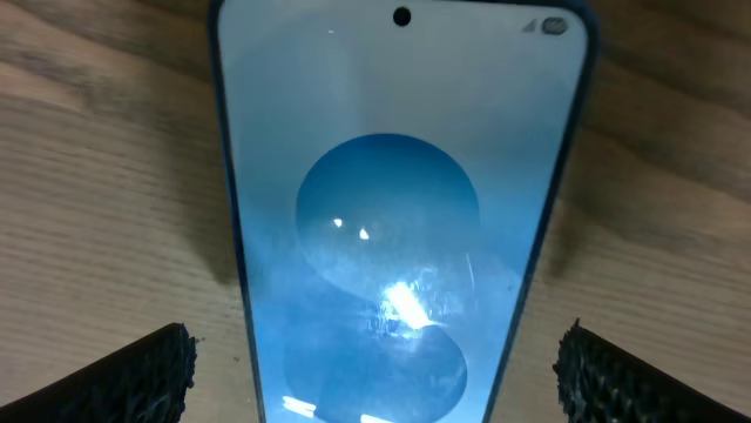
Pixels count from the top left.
Distance the end effector must still advance to draw level with the phone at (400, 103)? Answer: 1.6 cm
how much to move the arm left or right and up or down so it lines up with the phone Answer: 0.6 cm to the right, 5.6 cm up
